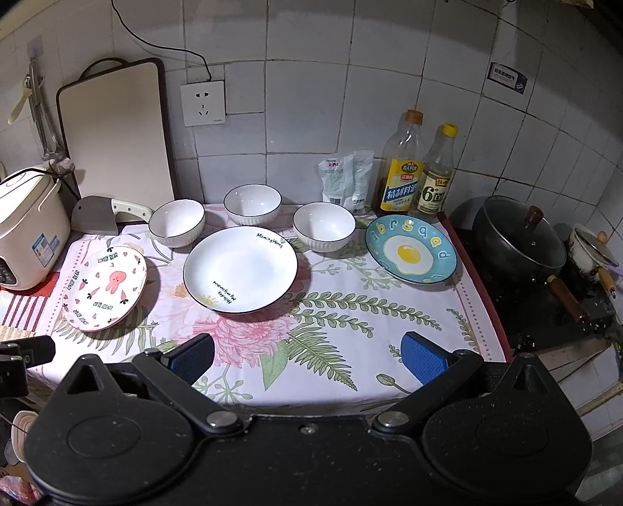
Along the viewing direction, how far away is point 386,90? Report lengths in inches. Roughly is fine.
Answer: 19 inches
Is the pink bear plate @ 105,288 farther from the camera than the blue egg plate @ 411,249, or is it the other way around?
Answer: the blue egg plate
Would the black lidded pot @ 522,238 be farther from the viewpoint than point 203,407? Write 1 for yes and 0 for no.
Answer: 1
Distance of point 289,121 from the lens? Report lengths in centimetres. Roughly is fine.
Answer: 52 centimetres
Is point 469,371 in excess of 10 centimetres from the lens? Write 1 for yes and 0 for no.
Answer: 0
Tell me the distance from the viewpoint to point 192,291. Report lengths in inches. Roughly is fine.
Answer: 18 inches
